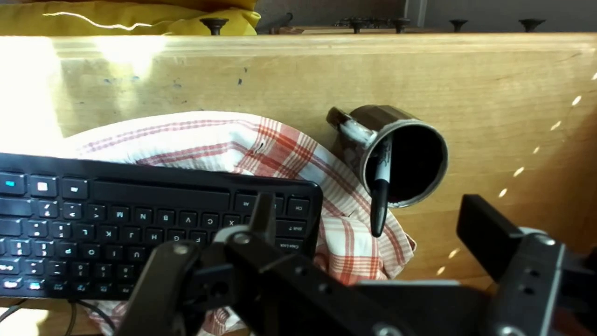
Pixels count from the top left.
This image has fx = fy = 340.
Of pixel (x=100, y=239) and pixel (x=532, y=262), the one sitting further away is pixel (x=100, y=239).
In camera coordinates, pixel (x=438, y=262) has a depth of 43.9 centimetres.
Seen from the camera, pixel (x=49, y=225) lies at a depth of 29.1 centimetres.
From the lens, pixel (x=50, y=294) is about 31.1 centimetres away.
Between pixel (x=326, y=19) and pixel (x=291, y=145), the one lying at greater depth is pixel (x=326, y=19).
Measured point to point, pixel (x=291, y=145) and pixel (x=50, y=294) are 25.8 centimetres apart.
